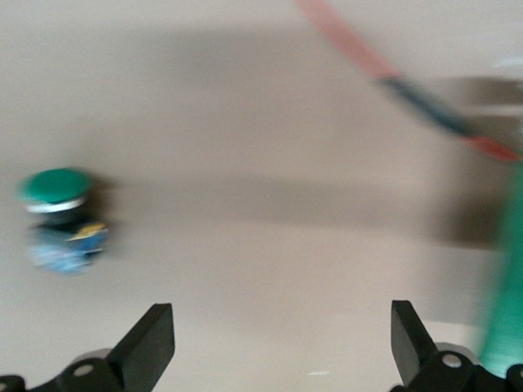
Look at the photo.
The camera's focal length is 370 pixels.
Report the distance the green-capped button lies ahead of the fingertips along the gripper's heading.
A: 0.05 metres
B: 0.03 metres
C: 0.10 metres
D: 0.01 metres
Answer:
C
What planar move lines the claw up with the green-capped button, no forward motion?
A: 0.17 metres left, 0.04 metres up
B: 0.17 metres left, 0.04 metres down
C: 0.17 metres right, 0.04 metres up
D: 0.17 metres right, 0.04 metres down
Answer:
A
